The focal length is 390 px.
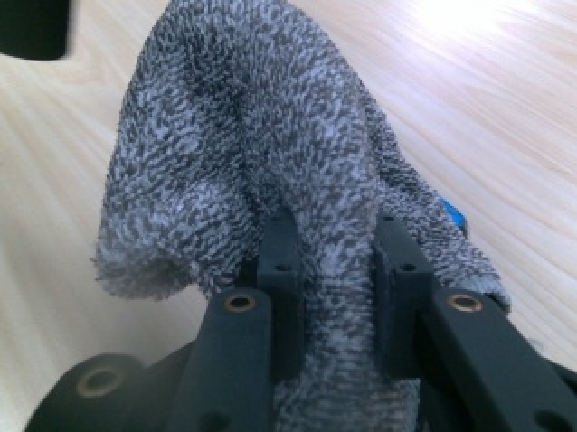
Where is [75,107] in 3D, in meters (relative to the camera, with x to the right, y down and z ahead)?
(-0.140, -0.071, 0.260)

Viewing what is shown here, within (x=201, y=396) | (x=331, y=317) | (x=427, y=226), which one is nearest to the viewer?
(x=201, y=396)

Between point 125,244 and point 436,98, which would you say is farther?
point 436,98

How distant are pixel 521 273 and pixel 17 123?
1.012ft

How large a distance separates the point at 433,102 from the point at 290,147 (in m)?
0.19

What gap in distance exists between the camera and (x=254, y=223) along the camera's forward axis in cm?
8.6

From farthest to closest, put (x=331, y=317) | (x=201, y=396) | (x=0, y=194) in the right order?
(x=0, y=194) → (x=331, y=317) → (x=201, y=396)

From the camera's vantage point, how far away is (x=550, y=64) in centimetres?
24.7

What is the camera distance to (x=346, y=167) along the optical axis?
73 mm

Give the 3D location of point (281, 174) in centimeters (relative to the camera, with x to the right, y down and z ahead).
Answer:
(-0.1, -0.8, 8.0)

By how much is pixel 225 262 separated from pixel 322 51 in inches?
1.87

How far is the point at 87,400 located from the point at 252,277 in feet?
0.12

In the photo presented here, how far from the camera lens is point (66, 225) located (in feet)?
0.71

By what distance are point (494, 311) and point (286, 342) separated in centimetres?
3.5

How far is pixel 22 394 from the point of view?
174mm

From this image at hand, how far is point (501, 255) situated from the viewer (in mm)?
188

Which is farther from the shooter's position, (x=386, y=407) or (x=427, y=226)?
(x=427, y=226)

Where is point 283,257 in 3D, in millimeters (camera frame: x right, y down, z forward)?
(-1, 7, 70)

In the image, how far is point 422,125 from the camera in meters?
0.23

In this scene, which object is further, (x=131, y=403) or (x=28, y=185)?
(x=28, y=185)

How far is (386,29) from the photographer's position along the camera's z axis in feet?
0.90

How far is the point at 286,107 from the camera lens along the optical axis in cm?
7.8

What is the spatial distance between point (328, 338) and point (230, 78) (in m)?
0.06
